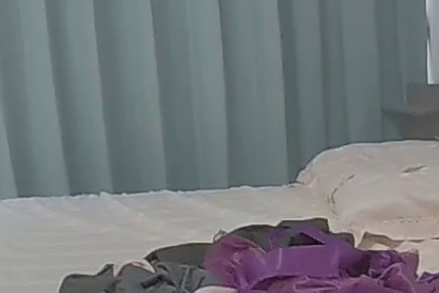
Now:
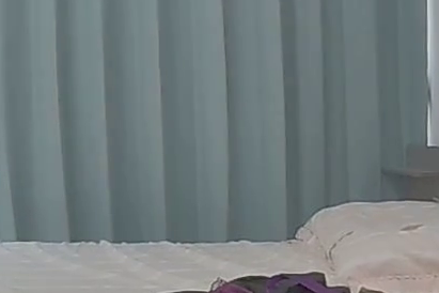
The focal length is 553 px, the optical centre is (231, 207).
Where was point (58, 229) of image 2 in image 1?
[58, 182]
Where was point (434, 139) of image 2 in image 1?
[434, 77]
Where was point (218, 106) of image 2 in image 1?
[213, 50]
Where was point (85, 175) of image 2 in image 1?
[82, 127]
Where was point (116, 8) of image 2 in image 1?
out of view
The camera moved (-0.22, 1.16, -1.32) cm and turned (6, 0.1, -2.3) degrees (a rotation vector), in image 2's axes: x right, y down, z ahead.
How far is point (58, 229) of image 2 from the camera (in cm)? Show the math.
Match in image 1: (58, 182)
Lens distortion: too large to triangulate
Estimated depth ≈ 195.1 cm
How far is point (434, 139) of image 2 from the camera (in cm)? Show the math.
Match in image 1: (434, 77)
Lens distortion: too large to triangulate
Estimated depth ≈ 182.4 cm
